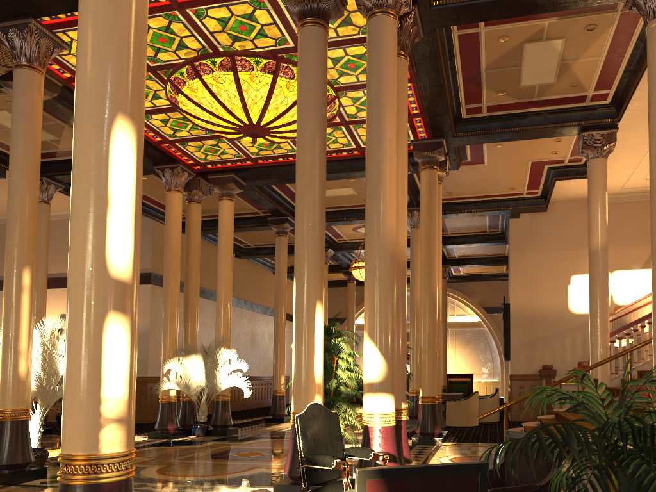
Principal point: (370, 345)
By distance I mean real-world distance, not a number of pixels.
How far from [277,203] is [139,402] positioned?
688cm

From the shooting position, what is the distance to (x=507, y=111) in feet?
33.9

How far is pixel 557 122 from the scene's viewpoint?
1033 cm

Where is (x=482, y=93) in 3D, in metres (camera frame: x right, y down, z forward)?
(1.86, -4.36, 9.65)

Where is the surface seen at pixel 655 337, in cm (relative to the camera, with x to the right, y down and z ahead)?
(320, -8, 628)

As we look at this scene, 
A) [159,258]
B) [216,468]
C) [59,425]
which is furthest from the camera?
[159,258]

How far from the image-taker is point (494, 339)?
27.0 metres

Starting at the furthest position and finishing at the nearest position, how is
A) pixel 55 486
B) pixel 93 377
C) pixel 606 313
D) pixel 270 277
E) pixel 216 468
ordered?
pixel 270 277 > pixel 606 313 > pixel 216 468 > pixel 55 486 > pixel 93 377

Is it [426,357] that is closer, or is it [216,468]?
[216,468]

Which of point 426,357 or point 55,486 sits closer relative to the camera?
point 55,486

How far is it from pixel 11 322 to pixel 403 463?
527 cm

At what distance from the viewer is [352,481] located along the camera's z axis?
4419mm

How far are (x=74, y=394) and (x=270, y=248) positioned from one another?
18.7 m

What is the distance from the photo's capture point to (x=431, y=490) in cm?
250

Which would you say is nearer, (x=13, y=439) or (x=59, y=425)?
(x=13, y=439)

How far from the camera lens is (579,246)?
15.9 metres

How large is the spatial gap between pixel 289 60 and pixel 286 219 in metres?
7.53

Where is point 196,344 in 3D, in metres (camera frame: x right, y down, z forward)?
(-4.04, -0.02, 12.81)

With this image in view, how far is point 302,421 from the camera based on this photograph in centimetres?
450

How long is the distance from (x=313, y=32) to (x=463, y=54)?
308 cm

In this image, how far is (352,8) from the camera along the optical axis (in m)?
7.38

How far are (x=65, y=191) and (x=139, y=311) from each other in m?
3.76

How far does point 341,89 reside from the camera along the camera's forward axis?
940cm
